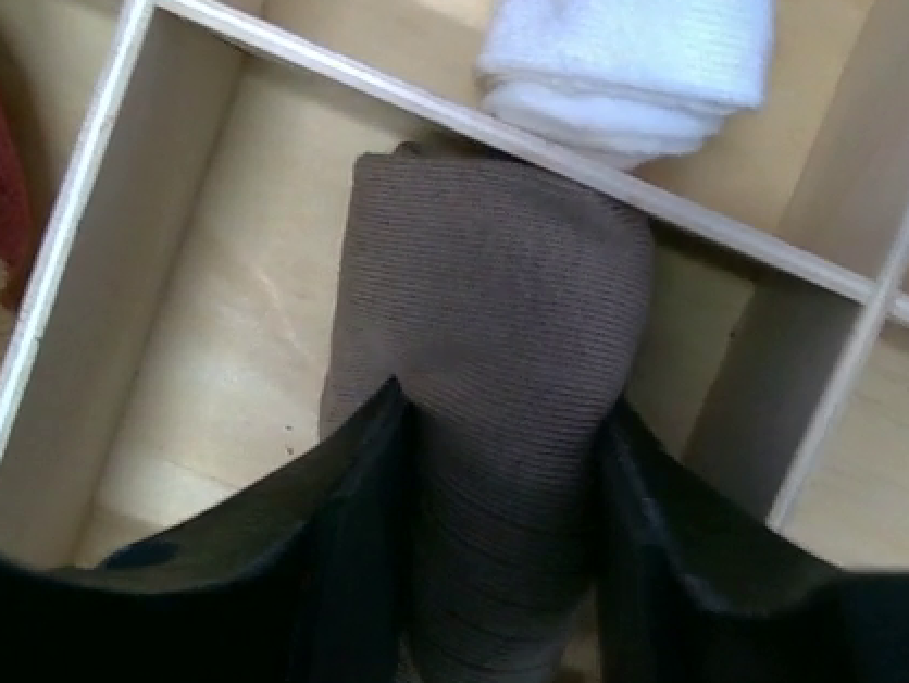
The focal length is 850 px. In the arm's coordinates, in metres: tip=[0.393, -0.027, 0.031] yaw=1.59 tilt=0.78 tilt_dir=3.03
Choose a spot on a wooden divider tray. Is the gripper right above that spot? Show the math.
Wooden divider tray: pixel (111, 125)
Where the gripper would land: (508, 404)
Offset right in the image ≈ -0.055 m
Offset up in the image ≈ 0.045 m
Image right, in the arm's axes = (cos(yaw), sin(yaw)) = (cos(1.59), sin(1.59)) = (-0.019, 1.000)
Image up, in the arm's axes = (-sin(yaw), cos(yaw)) = (-1.000, -0.019)
Move = offset right × image right + offset up × image up = -0.055 × (-0.019, 1.000) + 0.045 × (-1.000, -0.019) = (-0.044, -0.056) m
New position = tip + move = (0.393, -0.027) + (-0.044, -0.056) = (0.349, -0.083) m
Distance to move = √((-0.044)² + (-0.056)²) = 0.071 m
Lined up (within 0.02 m)? 0.071 ≥ 0.02, so no
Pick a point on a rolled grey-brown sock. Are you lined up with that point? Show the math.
Rolled grey-brown sock: pixel (492, 320)
Where the gripper would land: (508, 404)
Offset right in the image ≈ -0.005 m
Offset up in the image ≈ 0.018 m
Image right, in the arm's axes = (cos(yaw), sin(yaw)) = (cos(1.59), sin(1.59)) = (-0.019, 1.000)
Image up, in the arm's axes = (-sin(yaw), cos(yaw)) = (-1.000, -0.019)
Move = offset right × image right + offset up × image up = -0.005 × (-0.019, 1.000) + 0.018 × (-1.000, -0.019) = (-0.018, -0.005) m
New position = tip + move = (0.393, -0.027) + (-0.018, -0.005) = (0.375, -0.032) m
Distance to move = √((-0.018)² + (-0.005)²) = 0.019 m
Lined up (within 0.02 m)? 0.019 < 0.02, so yes
